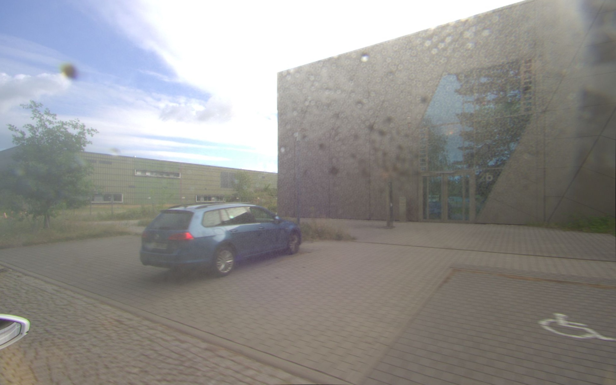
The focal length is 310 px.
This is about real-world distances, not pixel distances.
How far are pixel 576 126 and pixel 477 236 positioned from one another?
6.97 meters

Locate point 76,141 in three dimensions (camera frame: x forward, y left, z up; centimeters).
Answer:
(1436, 1058, 250)

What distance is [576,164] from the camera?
13351mm

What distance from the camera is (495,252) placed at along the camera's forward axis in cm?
855

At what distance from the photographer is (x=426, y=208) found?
1670cm

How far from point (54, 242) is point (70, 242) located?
61 cm

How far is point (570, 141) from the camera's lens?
1346 cm

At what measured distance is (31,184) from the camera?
12.1 metres

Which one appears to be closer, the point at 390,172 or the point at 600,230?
the point at 600,230

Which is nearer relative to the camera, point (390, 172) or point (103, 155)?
point (390, 172)

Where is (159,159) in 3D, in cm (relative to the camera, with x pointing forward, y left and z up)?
(7158, 3385, 841)

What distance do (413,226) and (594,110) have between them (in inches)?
338

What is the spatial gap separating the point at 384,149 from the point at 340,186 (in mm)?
3434

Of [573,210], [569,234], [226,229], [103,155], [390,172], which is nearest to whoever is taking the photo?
[226,229]

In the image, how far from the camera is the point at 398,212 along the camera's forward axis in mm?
17564

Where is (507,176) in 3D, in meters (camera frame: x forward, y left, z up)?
(14.73, -9.29, 1.00)

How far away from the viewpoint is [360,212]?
1881cm

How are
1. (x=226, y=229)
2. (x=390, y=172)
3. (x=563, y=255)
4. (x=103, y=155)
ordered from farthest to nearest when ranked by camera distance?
(x=103, y=155), (x=390, y=172), (x=563, y=255), (x=226, y=229)

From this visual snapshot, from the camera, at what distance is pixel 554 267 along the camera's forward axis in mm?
6827

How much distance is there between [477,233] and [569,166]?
547 cm

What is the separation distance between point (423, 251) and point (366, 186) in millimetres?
9894

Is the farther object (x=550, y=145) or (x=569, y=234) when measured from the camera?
(x=550, y=145)

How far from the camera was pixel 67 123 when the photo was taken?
46.6 ft
